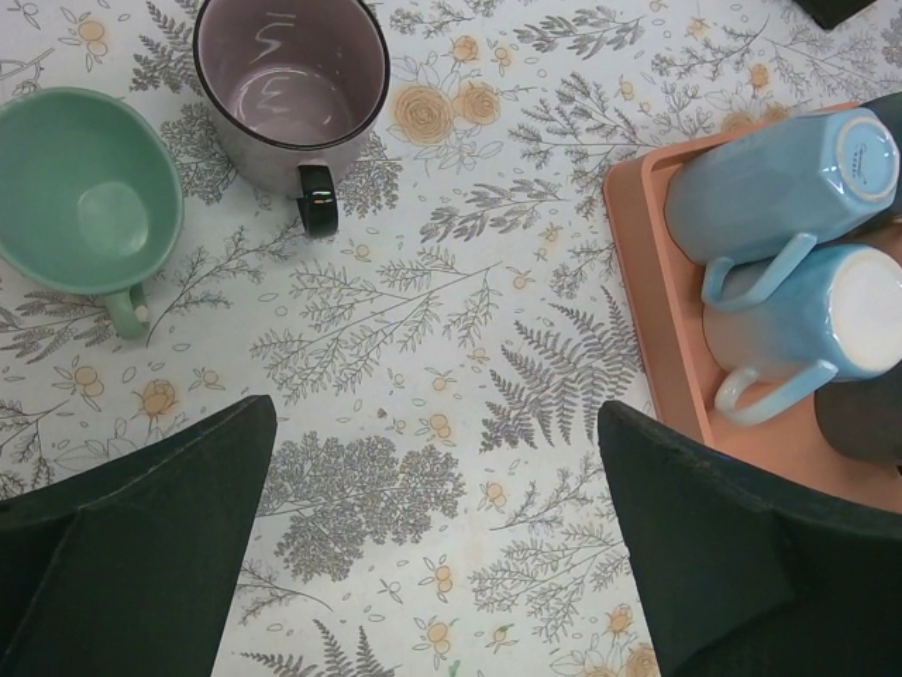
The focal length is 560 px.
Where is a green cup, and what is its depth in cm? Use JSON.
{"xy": [89, 179], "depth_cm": 29.4}
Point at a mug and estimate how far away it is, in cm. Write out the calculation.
Pixel: (828, 325)
Edges: (785, 281), (826, 383)
Size in pixels = sqrt((826 - 785)^2 + (383 - 281)^2) = 110 px
Physical size: about 6.5 cm
Distance = focal length * physical size / size in pixels = 560 * 6.5 / 110 = 33.1 cm
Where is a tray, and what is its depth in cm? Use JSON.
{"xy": [787, 444], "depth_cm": 41.4}
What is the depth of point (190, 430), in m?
0.115
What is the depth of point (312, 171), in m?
0.261
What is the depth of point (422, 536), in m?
0.347
